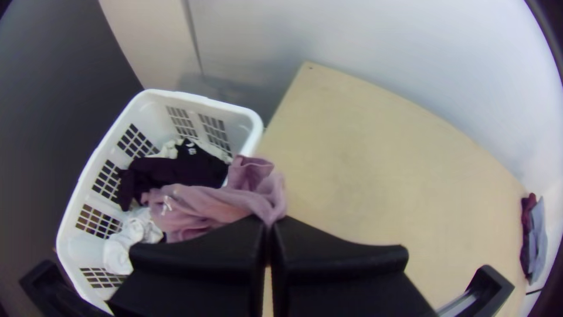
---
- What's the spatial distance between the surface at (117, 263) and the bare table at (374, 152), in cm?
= 67.5
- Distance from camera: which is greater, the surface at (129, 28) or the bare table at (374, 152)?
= surface at (129, 28)
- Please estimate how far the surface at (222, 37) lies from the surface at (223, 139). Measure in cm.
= 33.7
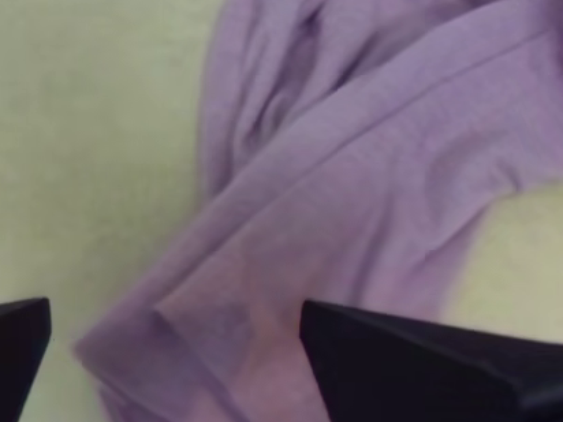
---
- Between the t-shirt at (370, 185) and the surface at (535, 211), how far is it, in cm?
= 9.0
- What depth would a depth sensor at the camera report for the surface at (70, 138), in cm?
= 18.0
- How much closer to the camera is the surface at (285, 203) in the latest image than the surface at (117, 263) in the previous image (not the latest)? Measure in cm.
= 22.8
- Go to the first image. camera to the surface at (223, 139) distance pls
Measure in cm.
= 50.8
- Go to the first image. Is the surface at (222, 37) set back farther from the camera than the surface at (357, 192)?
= Yes
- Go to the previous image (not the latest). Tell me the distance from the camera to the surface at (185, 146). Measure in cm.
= 55.7
